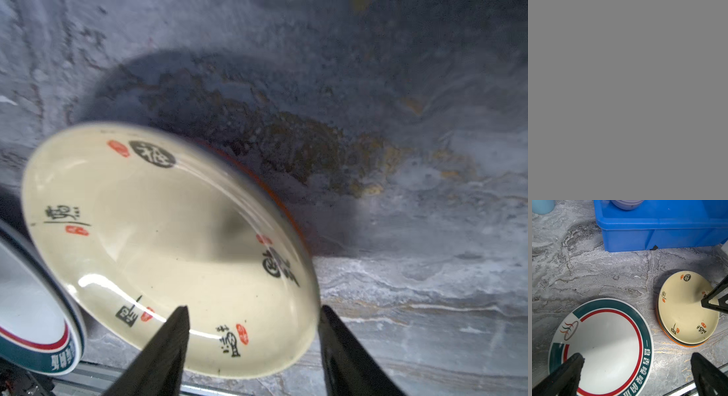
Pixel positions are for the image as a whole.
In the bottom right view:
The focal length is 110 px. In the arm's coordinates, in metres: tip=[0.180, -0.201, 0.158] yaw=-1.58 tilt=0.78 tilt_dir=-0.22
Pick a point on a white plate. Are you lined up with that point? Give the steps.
White plate: at (603, 344)
Going straight down, the gripper lands at: (621, 344)
Gap right in the picture: about -0.034 m
Gap up in the picture: about 0.002 m
Picture right, in the arm's axes = (cos(yaw), sin(yaw)) = (cos(-1.58), sin(-1.58)) = (-0.009, -1.000)
Picture up, in the arm's axes = (-sin(yaw), cos(yaw)) = (1.000, -0.009)
Move = gap right * picture right + gap up * picture up = -0.034 * (-0.009, -1.000) + 0.002 * (1.000, -0.009) = (0.002, 0.034) m
New position = tip + move = (0.180, -0.201) + (0.002, 0.034) = (0.182, -0.167) m
Length of the move = sqrt(0.002^2 + 0.034^2) = 0.034 m
Lined up (within 0.02 m)? 0.034 >= 0.02, so no
